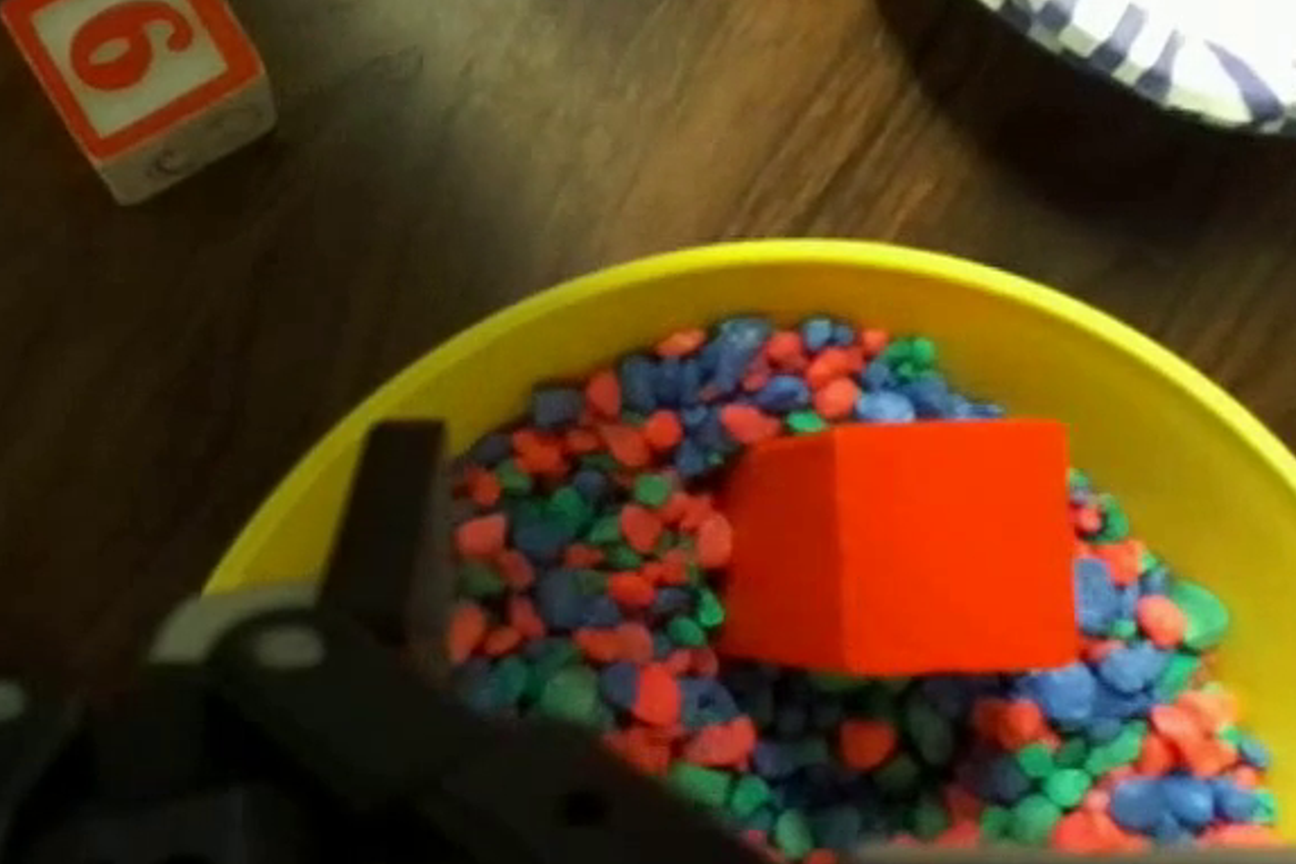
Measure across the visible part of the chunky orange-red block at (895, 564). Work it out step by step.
Physical size ≈ 2.9 cm
Opposite edges: (890, 426), (900, 675)
Apparent size = sqrt((900 - 890)^2 + (675 - 426)^2) = 249 px
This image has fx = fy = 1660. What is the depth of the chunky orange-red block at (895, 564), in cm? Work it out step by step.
Distance = focal length * physical size / apparent size = 1660 * 2.9 / 249 = 19.3 cm
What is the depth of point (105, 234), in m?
0.279
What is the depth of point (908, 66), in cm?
30.1
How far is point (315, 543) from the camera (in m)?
0.212
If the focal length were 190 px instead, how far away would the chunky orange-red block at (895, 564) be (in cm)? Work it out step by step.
Distance = focal length * physical size / apparent size = 190 * 2.9 / 249 = 2.2 cm
